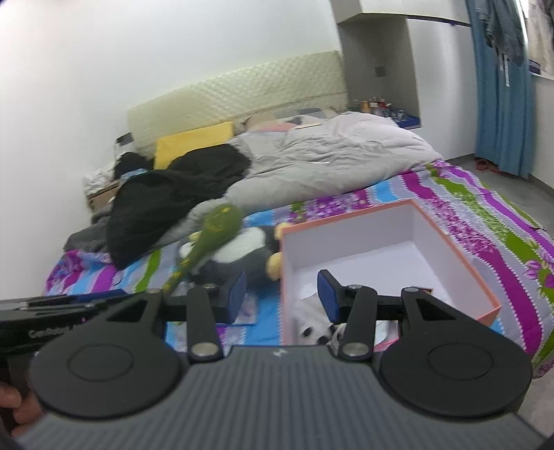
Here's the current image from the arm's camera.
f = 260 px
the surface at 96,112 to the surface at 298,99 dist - 1.80 metres
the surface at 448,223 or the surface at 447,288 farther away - The surface at 448,223
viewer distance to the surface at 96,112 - 1.73 metres
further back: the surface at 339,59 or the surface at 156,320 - The surface at 339,59
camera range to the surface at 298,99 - 1.89 metres
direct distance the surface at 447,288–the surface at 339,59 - 1.97 metres
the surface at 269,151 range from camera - 1.18 metres
